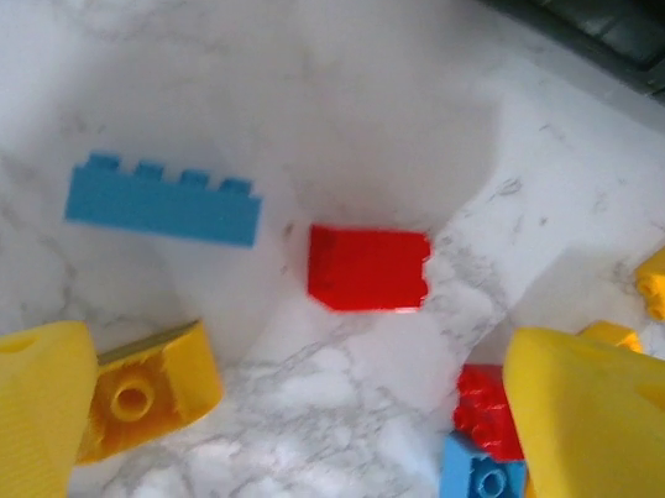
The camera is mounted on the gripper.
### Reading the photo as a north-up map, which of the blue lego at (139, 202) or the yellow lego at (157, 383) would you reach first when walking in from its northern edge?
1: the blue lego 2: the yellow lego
1: the blue lego

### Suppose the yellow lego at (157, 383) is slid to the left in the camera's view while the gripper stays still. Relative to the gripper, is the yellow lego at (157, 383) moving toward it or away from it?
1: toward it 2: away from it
2: away from it

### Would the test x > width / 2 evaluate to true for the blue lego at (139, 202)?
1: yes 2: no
2: no

